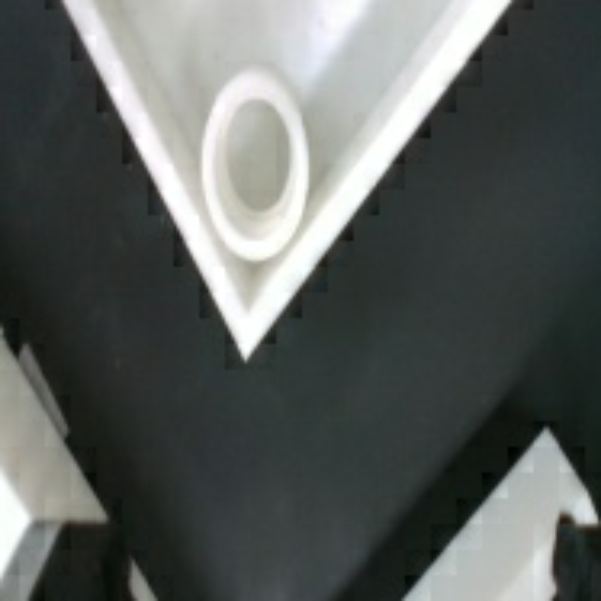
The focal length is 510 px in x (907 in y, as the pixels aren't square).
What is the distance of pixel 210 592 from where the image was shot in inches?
8.63

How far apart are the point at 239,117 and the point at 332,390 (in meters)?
0.071

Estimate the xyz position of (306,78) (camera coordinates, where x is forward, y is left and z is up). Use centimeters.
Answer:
(18.7, -0.2, 4.6)

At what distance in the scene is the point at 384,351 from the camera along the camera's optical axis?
7.99 inches

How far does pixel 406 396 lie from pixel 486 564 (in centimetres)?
4.7

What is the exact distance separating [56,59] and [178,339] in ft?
0.235

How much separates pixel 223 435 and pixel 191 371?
2.0 cm

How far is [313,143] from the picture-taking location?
0.191m

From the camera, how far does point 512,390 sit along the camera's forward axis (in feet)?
0.678

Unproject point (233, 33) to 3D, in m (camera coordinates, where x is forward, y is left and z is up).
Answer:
(0.183, 0.024, 0.054)

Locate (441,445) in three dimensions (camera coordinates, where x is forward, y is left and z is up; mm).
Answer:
(210, -59, -34)

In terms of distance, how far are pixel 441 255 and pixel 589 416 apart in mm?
75

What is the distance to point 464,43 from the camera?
0.169 metres

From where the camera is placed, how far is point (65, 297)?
0.198m

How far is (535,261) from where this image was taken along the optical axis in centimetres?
19.7

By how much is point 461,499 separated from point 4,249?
0.624ft

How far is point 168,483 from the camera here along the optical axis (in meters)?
0.211

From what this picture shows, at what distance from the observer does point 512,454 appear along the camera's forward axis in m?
0.212
